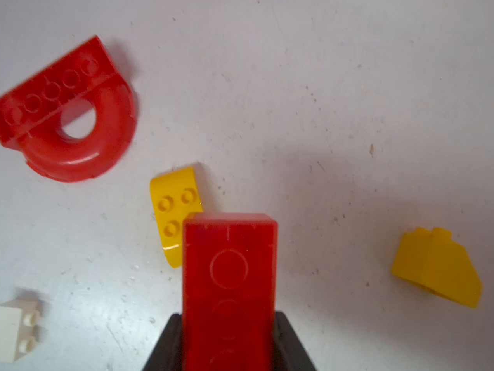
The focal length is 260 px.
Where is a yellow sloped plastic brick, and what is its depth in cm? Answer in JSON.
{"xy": [432, 261], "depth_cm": 15.1}
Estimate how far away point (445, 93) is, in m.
0.20
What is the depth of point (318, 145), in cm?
19.7
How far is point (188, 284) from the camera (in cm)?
8.7
